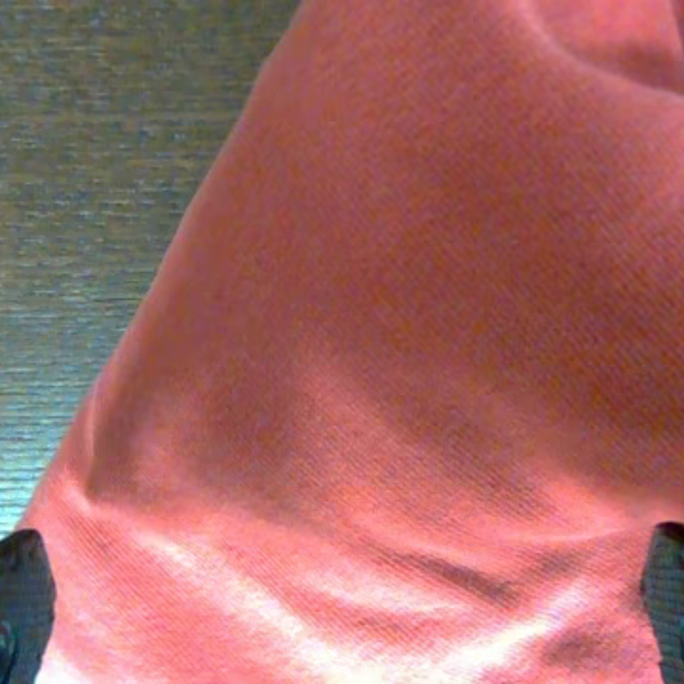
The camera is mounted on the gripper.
What's the remaining forward stroke to the cloth at column 548, row 316 in m? Digits only.
Answer:
0.021
wrist camera: gripper needs up or down to point at the cloth at column 548, row 316?
Answer:
up
Please say if the cloth at column 548, row 316 is on the left or right of the tool.
Answer:
right
